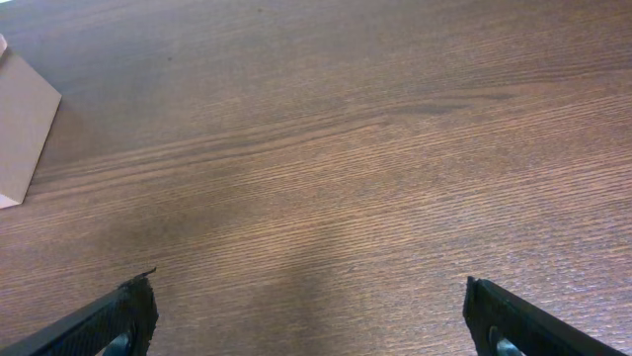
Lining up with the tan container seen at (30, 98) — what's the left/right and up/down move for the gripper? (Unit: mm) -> Left: 261 millimeters, then up: 16 millimeters.
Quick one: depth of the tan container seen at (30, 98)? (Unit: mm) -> About 291 millimeters.
